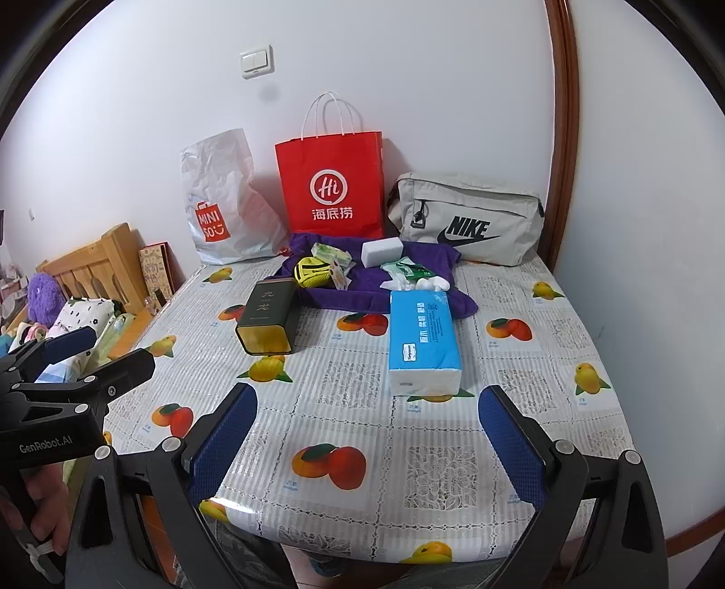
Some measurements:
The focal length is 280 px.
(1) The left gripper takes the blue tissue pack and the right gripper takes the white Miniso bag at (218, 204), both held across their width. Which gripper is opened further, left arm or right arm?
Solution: right arm
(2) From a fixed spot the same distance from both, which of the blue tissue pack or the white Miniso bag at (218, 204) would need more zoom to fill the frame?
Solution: the blue tissue pack
